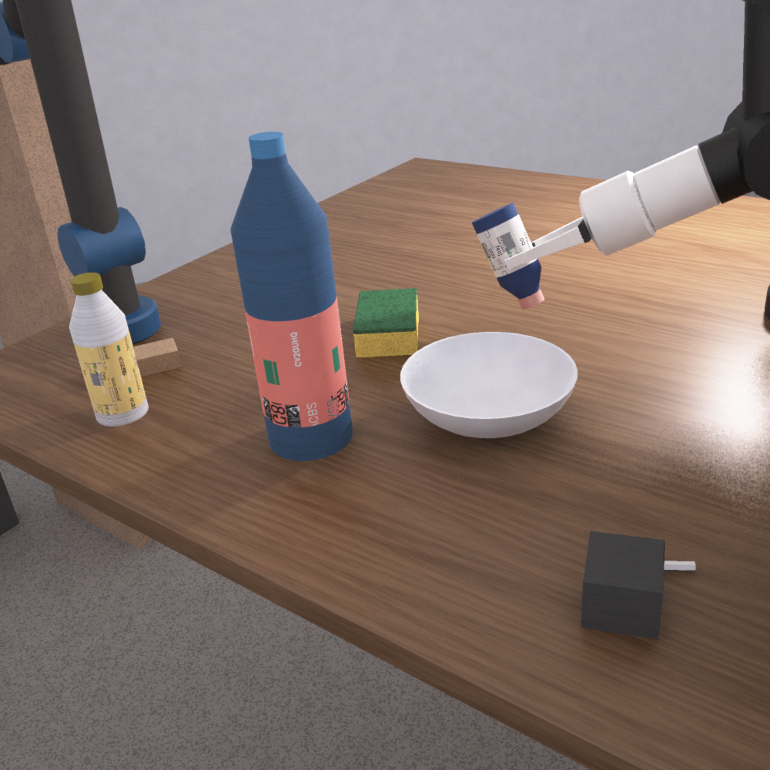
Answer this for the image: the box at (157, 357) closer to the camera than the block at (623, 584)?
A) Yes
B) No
B) No
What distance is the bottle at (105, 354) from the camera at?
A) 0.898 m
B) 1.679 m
A) 0.898 m
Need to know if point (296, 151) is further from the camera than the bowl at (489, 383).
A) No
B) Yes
B) Yes
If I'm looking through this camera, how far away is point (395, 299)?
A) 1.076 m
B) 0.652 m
A) 1.076 m
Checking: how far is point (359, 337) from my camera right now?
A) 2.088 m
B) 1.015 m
B) 1.015 m
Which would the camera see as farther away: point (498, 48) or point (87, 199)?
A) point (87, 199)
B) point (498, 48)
B) point (498, 48)
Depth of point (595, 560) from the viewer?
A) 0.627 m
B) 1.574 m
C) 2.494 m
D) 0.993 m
A) 0.627 m
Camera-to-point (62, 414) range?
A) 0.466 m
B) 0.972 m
B) 0.972 m
